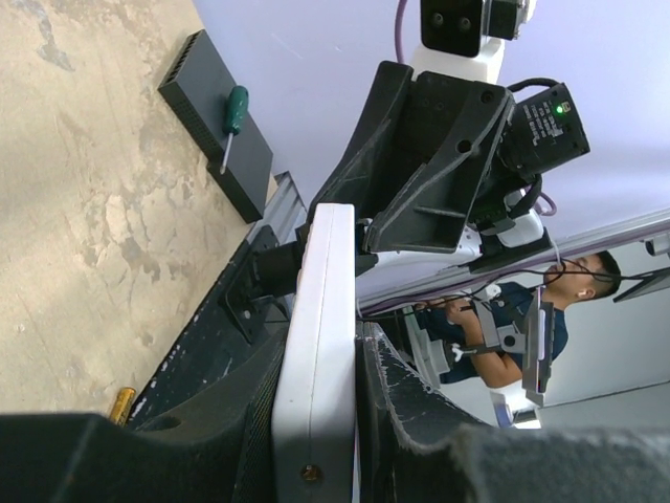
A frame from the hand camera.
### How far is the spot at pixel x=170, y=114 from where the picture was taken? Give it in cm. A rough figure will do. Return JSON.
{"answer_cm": 51}

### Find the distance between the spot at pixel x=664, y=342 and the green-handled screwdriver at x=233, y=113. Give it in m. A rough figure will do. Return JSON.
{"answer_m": 3.10}

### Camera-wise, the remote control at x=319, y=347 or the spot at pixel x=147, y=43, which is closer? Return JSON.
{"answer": "remote control at x=319, y=347"}

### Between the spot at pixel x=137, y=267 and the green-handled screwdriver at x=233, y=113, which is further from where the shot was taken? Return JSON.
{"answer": "green-handled screwdriver at x=233, y=113"}

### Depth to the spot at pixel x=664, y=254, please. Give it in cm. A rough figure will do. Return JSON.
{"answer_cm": 83}

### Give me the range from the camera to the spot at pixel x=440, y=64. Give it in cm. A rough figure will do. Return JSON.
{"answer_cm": 29}

